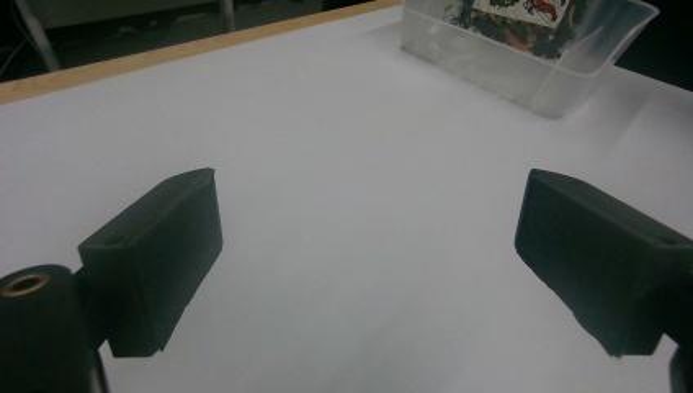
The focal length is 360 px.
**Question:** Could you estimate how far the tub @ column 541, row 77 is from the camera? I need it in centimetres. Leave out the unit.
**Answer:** 35.0

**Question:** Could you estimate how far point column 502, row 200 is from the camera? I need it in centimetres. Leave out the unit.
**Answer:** 26.8

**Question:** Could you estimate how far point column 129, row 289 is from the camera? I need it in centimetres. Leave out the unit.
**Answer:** 6.3

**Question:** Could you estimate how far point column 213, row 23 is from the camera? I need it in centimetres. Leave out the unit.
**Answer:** 204.4

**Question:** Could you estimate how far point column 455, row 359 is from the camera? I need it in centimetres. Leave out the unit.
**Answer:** 17.6

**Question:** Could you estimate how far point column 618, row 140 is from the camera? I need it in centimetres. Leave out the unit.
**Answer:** 35.6

